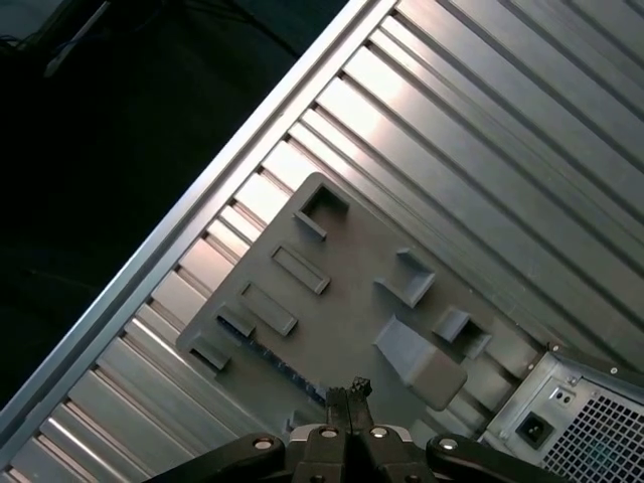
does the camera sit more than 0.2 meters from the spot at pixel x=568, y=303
Yes.

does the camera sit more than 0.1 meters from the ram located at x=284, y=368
Yes.

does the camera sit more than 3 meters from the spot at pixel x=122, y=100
No.

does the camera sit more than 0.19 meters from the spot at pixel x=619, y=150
Yes.

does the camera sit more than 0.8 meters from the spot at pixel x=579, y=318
No.

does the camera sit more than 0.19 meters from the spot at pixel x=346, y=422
No.

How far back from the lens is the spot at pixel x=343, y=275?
0.364 meters.

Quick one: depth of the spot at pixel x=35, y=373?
0.361 meters.

